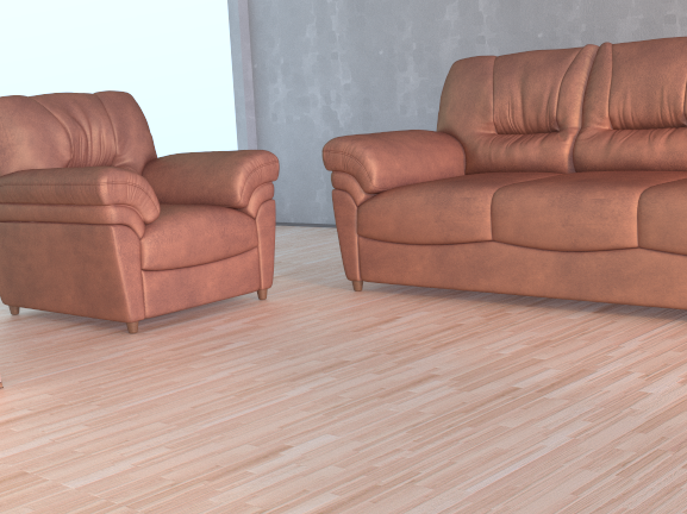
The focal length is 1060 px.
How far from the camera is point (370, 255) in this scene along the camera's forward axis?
4.37 meters

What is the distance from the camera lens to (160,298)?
3.92 meters

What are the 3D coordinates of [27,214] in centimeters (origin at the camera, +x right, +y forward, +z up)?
(-123, 402, 16)

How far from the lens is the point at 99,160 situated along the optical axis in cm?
448

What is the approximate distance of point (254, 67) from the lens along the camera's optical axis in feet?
23.1

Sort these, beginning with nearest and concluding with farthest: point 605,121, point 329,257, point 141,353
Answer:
point 141,353 → point 605,121 → point 329,257

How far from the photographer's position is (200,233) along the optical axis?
13.2 feet

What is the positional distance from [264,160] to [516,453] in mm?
2209

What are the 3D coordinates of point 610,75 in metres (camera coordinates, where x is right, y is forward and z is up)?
(1.07, 4.40, 0.74)

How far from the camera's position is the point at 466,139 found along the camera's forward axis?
4.78 meters

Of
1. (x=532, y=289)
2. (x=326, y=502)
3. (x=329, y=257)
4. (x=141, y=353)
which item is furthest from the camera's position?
(x=329, y=257)

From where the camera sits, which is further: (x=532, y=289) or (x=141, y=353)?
(x=532, y=289)

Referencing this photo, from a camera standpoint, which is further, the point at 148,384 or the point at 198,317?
the point at 198,317

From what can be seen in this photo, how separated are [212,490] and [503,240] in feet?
6.58

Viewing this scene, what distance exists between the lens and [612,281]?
3710 mm

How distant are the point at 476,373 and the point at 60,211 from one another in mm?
1714

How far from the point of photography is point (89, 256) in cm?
385

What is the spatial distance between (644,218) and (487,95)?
1.32 metres

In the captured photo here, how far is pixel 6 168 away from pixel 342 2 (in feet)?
9.64

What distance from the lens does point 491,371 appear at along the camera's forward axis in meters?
3.10

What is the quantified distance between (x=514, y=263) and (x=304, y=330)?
0.82m

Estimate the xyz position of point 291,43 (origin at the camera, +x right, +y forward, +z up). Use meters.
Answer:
(-0.34, 6.79, 1.38)

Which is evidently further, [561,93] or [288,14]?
[288,14]
